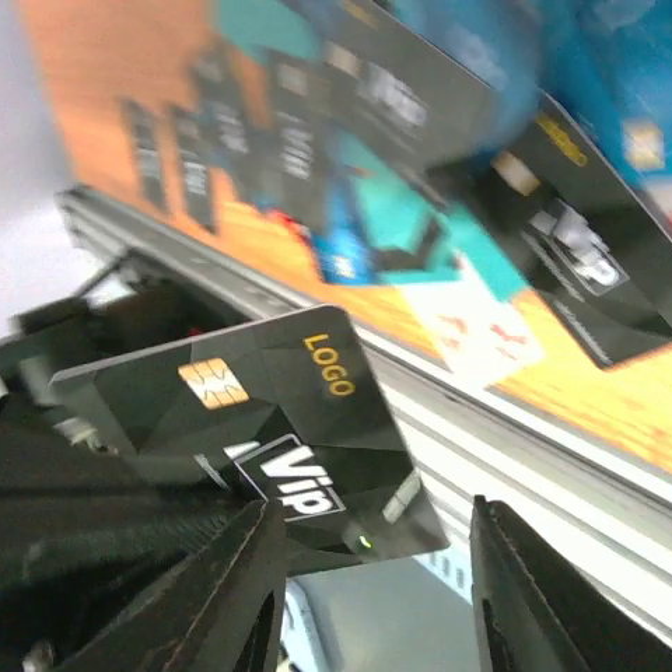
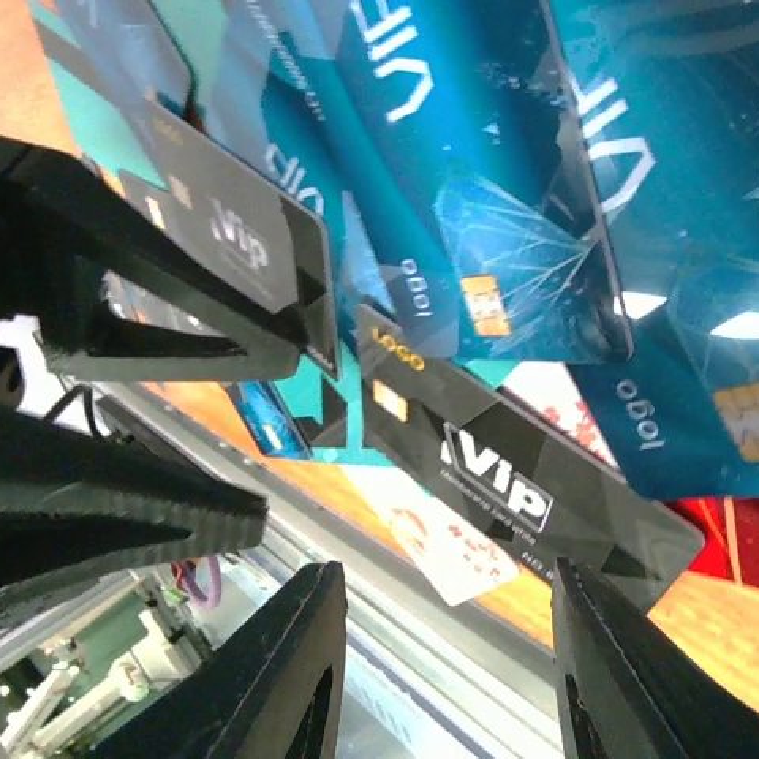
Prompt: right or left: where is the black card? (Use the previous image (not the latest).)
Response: left

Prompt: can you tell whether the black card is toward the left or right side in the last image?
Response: right

